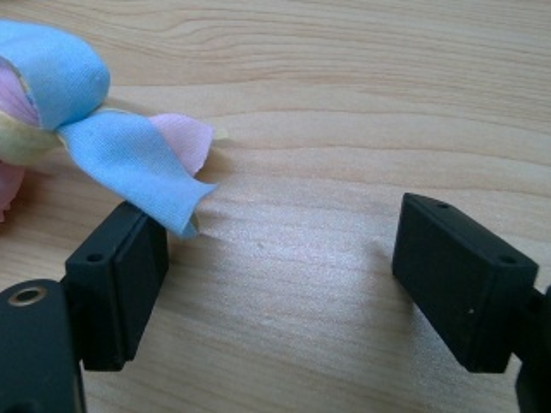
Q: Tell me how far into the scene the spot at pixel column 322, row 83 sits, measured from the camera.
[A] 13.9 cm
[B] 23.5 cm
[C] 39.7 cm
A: A
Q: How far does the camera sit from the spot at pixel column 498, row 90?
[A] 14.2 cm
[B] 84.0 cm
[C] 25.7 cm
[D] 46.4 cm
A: A
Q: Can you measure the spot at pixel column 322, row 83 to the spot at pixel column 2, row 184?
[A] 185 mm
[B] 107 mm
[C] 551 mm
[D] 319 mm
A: B
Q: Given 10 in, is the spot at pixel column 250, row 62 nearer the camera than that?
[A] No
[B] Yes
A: B
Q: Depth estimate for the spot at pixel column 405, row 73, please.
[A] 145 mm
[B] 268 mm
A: A
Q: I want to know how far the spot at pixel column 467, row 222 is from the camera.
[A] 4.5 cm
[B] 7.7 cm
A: B
